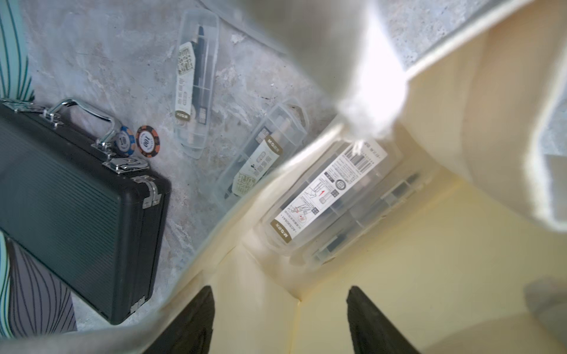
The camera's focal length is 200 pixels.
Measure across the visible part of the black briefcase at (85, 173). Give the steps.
Physical span: about 27.2 cm
Opposite edges: (85, 103), (85, 300)
Span in pixels = 300 - 103 = 197 px
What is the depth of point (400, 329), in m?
0.125
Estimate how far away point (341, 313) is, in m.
0.162
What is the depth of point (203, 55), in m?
0.212
